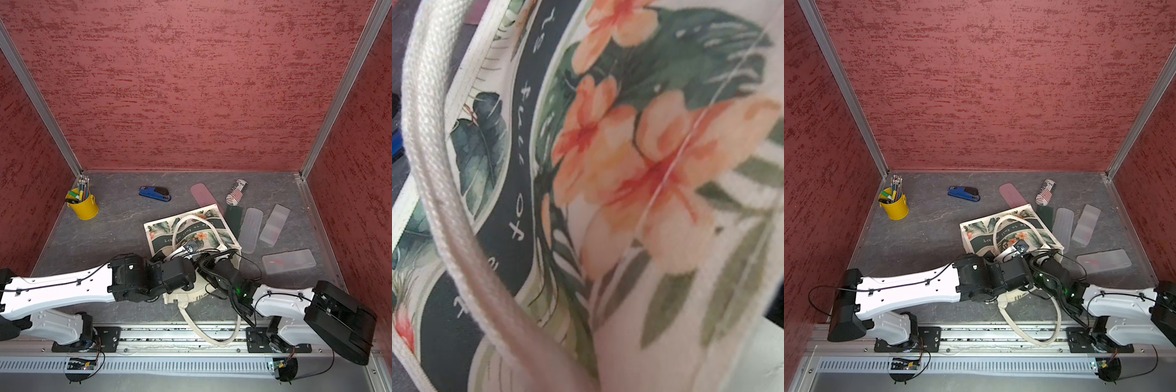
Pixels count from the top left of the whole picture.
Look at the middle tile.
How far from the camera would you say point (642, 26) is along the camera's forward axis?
0.120 metres

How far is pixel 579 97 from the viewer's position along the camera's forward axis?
134 mm

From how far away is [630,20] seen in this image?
12.7 cm

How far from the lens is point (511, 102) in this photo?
7.33 inches

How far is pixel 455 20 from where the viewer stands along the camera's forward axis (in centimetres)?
15.1

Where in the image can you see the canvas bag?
(639,166)

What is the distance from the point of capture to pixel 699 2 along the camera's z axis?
0.103 m

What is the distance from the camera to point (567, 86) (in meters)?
0.144

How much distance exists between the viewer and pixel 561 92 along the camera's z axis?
0.147m
